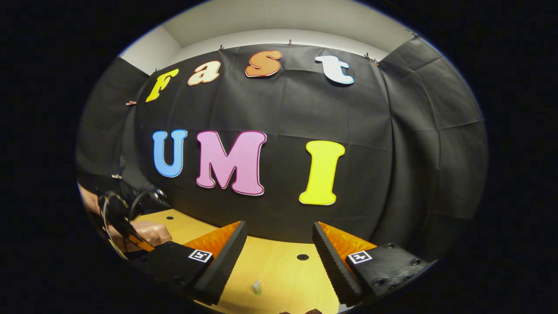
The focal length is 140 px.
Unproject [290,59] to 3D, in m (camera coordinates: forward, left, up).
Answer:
(0.563, -0.059, 0.615)

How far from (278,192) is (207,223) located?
0.537 m

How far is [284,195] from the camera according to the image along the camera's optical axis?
57.5 centimetres

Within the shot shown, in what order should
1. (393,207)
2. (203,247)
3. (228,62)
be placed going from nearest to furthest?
(203,247), (393,207), (228,62)

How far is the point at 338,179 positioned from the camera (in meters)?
0.549

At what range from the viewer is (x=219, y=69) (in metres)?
0.598

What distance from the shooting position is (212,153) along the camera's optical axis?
1.943 ft

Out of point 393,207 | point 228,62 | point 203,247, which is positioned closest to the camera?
point 203,247

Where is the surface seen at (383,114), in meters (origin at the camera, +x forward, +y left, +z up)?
(0.521, -0.519, 0.260)

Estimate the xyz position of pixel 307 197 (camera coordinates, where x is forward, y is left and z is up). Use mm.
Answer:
(563, -117, -176)

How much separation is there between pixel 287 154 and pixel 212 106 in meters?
0.465

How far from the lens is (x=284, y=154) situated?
1.854 feet

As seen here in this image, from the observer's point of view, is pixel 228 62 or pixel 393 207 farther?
pixel 228 62

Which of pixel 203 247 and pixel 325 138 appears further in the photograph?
pixel 325 138

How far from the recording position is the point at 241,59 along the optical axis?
59.4cm

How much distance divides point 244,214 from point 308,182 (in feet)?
1.162

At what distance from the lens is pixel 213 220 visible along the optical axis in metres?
0.668

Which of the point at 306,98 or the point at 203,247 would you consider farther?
the point at 306,98

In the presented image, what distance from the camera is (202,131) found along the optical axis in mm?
599

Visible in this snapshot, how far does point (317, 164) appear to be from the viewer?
553 mm

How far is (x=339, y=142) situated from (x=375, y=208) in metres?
0.413

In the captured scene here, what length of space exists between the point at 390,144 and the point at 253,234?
882 mm

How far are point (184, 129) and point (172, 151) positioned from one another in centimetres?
15.8
